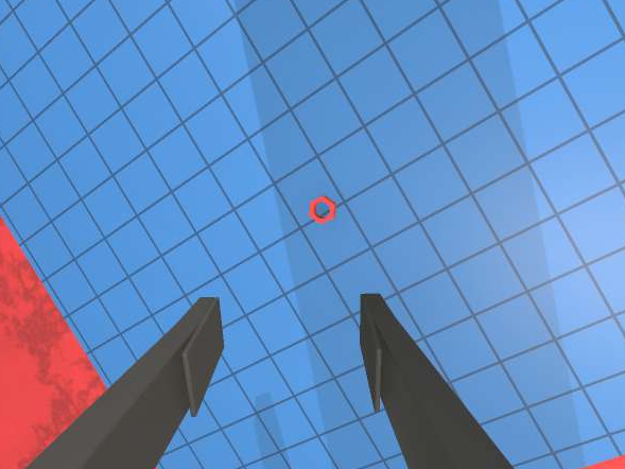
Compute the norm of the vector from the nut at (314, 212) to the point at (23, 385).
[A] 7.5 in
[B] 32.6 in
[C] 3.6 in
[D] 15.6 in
A

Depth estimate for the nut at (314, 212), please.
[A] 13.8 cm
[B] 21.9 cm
A

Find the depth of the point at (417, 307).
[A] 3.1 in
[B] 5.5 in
B

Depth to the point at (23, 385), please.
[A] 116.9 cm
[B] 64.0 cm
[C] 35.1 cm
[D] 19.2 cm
D

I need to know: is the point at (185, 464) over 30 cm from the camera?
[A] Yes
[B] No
B

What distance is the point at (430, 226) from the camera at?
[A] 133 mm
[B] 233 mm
A

